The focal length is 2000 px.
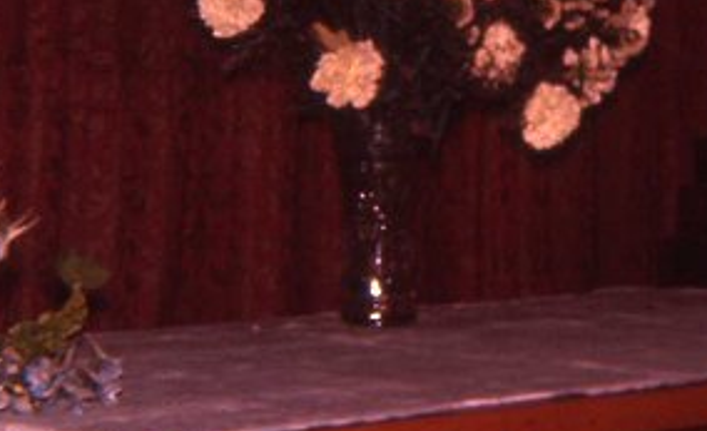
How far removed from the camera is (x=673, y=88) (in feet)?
10.7

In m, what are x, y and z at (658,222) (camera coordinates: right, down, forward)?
(0.50, 0.01, 3.24)

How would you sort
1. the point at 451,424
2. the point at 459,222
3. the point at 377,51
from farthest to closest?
1. the point at 459,222
2. the point at 377,51
3. the point at 451,424

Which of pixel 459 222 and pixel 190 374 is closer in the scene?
pixel 190 374

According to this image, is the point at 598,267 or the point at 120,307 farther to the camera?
the point at 598,267

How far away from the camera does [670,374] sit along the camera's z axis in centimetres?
204

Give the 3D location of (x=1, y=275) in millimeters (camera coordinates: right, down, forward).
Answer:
(-437, 73, 2532)

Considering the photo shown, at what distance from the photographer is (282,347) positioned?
2.33 meters

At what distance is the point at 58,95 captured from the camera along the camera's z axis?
8.43 feet

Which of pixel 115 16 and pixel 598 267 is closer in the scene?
pixel 115 16

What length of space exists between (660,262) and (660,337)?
701 mm

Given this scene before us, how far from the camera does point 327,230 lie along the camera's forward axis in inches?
111

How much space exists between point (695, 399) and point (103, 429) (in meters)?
0.61

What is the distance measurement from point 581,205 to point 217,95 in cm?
70

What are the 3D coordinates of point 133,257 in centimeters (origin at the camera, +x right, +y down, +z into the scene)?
(-29, 5, 264)

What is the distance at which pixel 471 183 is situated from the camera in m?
3.00

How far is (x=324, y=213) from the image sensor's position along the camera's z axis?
2826 mm

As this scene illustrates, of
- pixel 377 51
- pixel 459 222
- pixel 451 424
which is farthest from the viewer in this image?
pixel 459 222

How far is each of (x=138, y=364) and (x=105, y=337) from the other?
28cm

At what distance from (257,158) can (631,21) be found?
1.79 ft

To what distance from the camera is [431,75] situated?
2.48m

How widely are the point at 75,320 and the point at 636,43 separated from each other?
1.18 metres

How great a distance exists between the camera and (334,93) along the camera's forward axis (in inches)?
94.0
